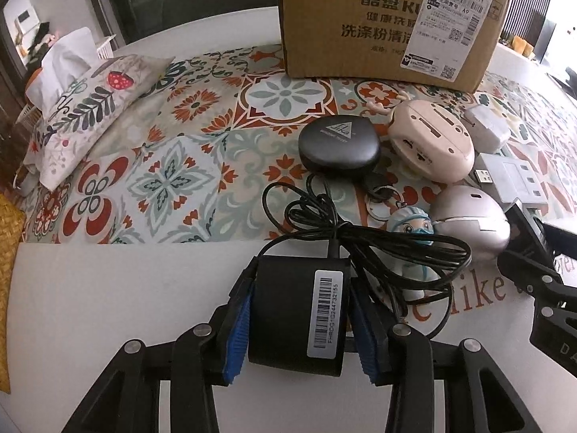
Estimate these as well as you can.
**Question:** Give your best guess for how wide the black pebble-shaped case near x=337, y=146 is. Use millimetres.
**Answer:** In reality, the black pebble-shaped case near x=337, y=146 is 54 mm wide.

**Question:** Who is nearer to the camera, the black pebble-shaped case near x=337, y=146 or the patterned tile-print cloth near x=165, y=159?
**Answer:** Out of the black pebble-shaped case near x=337, y=146 and the patterned tile-print cloth near x=165, y=159, closest to the camera is the black pebble-shaped case.

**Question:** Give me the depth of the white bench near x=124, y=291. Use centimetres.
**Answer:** The distance between the lens and the white bench near x=124, y=291 is 13.2 cm.

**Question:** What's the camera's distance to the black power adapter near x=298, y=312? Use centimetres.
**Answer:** The black power adapter near x=298, y=312 is at a depth of 9.7 cm.

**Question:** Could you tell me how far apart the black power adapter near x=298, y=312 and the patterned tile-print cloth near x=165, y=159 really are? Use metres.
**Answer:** Measured point to point, the black power adapter near x=298, y=312 and the patterned tile-print cloth near x=165, y=159 are 0.169 m apart.

